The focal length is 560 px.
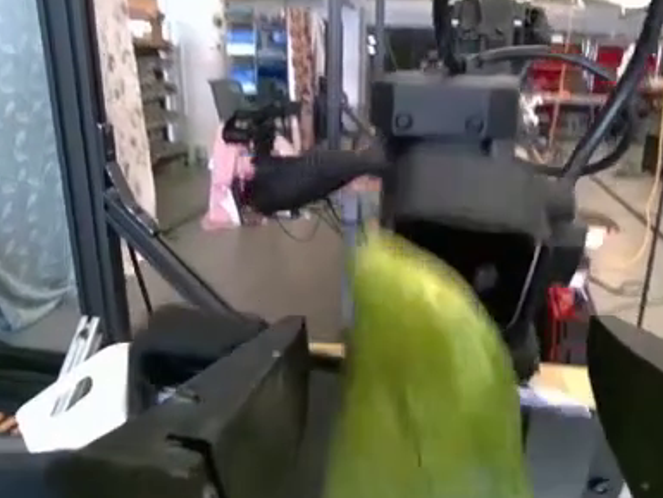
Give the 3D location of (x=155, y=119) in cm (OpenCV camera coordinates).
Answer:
(-139.9, -104.2, 474.7)

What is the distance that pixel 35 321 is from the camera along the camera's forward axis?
9.829 ft

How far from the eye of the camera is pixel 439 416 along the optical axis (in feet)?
0.277

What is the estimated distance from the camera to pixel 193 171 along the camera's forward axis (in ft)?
16.759

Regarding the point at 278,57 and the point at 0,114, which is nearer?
the point at 0,114

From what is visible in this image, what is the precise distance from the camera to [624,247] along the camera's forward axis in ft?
11.131

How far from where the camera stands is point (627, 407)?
0.087 metres

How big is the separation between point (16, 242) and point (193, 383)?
3122 millimetres

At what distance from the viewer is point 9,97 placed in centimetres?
244.0

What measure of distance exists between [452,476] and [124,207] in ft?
1.698

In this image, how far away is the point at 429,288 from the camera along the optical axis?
8.5 cm

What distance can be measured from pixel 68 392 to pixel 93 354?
0.055 metres

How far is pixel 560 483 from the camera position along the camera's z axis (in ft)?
0.462

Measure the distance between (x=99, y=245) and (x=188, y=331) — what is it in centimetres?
42.8

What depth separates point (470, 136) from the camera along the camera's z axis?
184 millimetres

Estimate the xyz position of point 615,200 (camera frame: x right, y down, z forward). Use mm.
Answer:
(2307, -392, 4340)

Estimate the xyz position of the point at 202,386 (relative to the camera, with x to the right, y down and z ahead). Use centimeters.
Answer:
(-1.7, 1.8, 7.7)

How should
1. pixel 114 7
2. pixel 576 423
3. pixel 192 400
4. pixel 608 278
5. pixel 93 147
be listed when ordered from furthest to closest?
pixel 114 7 → pixel 608 278 → pixel 93 147 → pixel 576 423 → pixel 192 400

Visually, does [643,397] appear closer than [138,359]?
Yes

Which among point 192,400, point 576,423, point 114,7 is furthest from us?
point 114,7

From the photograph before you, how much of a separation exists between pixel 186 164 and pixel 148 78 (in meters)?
0.859

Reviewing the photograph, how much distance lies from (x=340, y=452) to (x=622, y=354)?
0.050 metres

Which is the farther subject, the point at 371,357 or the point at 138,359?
the point at 138,359
